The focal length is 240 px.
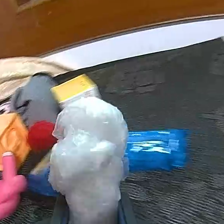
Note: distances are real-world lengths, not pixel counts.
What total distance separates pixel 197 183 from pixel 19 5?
445 mm

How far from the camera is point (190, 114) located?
27.6 centimetres

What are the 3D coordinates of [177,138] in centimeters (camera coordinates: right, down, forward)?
(6.2, 2.4, 21.7)

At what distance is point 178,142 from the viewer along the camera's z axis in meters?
0.21

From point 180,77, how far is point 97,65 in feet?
0.63

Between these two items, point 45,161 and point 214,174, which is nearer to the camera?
point 214,174

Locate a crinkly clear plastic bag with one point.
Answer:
(89, 155)

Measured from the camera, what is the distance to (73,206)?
0.10 meters

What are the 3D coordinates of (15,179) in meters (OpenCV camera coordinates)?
(-0.099, 0.068, 0.223)

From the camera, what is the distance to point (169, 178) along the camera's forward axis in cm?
20.9

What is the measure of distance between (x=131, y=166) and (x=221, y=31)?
38.0 centimetres

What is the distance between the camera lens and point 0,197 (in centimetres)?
21.0

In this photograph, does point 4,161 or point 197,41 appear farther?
point 197,41

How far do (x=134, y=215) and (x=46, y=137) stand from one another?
0.632ft

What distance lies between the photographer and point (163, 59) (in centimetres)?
39.7

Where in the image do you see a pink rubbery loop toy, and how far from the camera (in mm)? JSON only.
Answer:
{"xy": [2, 190], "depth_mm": 214}

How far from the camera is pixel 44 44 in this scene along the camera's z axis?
463 mm

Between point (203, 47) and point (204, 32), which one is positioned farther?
point (204, 32)

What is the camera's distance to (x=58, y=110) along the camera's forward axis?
29.4cm
